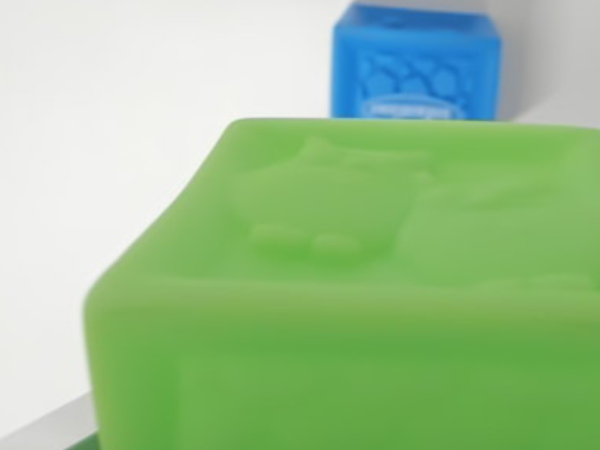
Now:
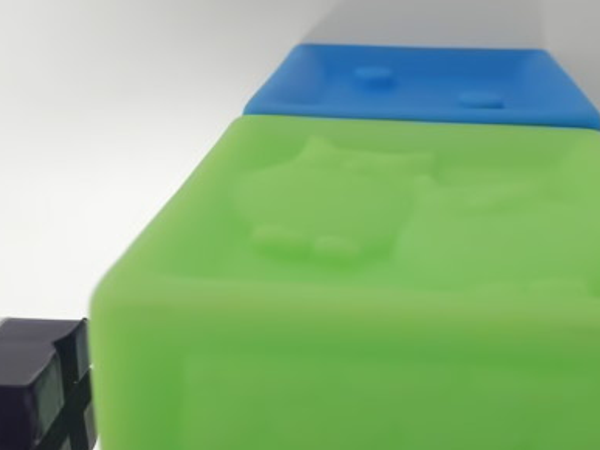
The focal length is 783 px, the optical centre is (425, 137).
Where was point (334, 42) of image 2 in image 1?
[370, 4]
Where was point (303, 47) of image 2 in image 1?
[353, 5]
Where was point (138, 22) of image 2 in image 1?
out of view
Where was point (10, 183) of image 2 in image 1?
[180, 75]
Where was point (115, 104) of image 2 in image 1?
[245, 32]
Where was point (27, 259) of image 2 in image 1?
[184, 121]
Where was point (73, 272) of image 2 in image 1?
[210, 130]
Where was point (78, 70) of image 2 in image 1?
[226, 12]
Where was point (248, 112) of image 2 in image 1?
[335, 28]
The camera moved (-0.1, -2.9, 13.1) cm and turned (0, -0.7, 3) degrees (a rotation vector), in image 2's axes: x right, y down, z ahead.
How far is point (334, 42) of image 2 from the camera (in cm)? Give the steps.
Match in image 1: (370, 4)
Lens distortion: small
Without the rotation = (370, 4) rotated by (0, 0.7, -3) degrees = (373, 7)
Disparity in x = 373 - 334 = 39 px
Pixels from centre = 373 - 425 = -52 px
Depth = (focal length · move right - pixels from centre · move ahead) / disparity = (783 · (-0.1) - (-52) · 13.1) / 39 = (-78.3 - (-681.2)) / 39 = 602.9 / 39 = 15.5 cm
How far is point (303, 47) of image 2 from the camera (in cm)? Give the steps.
Match in image 1: (353, 5)
Lens distortion: small
Without the rotation = (353, 5) rotated by (0, 0.7, -3) degrees = (356, 9)
Disparity in x = 356 - 303 = 53 px
Pixels from centre = 356 - 425 = -69 px
Depth = (focal length · move right - pixels from centre · move ahead) / disparity = (783 · (-0.1) - (-69) · 13.1) / 53 = (-78.3 - (-903.9)) / 53 = 825.6 / 53 = 15.6 cm
